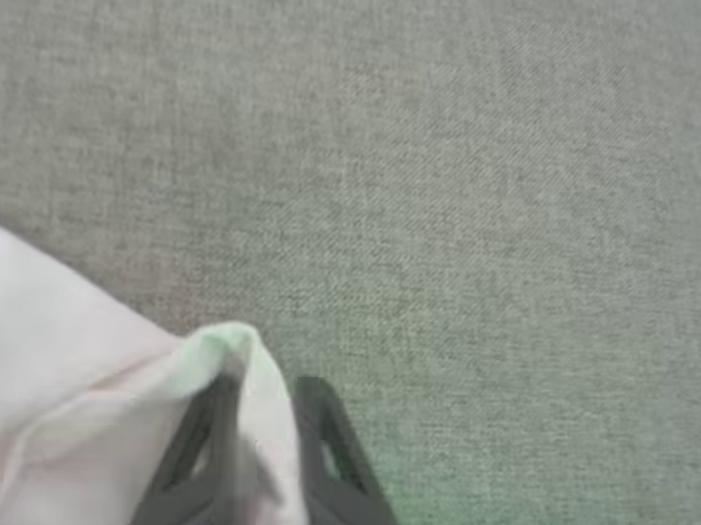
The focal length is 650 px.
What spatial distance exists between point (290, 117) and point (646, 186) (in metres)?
0.09

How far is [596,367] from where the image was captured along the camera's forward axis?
0.482 feet

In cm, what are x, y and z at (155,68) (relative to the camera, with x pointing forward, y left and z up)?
(12.7, 3.9, 3.9)

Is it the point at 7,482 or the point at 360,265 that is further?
the point at 360,265

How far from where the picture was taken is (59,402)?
0.09 meters

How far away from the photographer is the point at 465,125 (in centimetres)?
15.3

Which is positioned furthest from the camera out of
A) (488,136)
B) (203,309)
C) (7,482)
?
(488,136)

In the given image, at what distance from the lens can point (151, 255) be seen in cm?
11.4

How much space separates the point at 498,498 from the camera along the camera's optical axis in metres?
0.13

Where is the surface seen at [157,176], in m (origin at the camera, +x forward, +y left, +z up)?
(0.120, 0.036, 0.016)

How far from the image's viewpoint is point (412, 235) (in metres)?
0.14

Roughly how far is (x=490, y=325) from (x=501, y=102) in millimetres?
55

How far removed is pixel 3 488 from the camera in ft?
0.27

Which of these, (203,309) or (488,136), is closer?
(203,309)

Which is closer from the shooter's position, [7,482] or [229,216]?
[7,482]

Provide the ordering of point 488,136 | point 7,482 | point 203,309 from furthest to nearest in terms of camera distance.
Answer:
point 488,136
point 203,309
point 7,482

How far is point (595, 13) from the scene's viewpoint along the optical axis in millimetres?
185

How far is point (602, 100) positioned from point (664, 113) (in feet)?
0.07

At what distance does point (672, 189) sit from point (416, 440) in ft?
0.32

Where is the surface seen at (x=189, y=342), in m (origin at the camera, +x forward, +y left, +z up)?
(0.094, 0.024, -0.012)

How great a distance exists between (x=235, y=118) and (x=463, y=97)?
0.06 meters

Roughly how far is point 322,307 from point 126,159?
0.153 ft

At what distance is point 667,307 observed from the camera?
16.1cm
